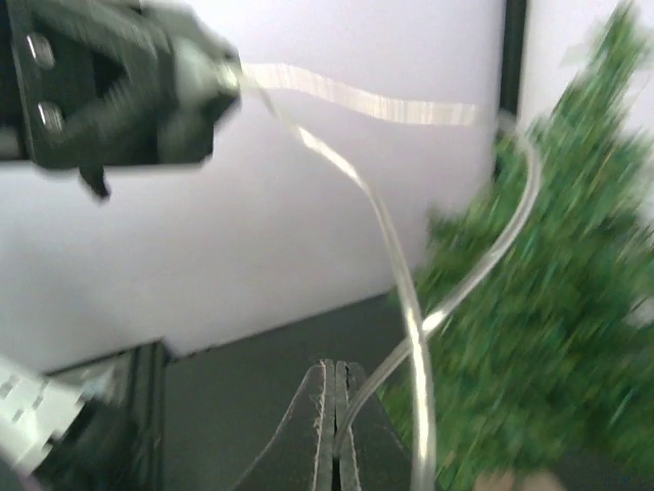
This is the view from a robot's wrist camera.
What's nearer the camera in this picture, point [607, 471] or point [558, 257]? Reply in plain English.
point [558, 257]
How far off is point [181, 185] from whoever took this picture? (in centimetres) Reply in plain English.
Maybe 63.4 cm.
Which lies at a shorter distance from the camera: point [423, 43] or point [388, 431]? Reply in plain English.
Point [388, 431] is in front.
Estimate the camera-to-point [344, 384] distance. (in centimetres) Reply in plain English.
About 8.3 cm from the camera.
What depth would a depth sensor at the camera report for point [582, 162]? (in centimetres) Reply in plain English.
The depth is 21.4 cm.
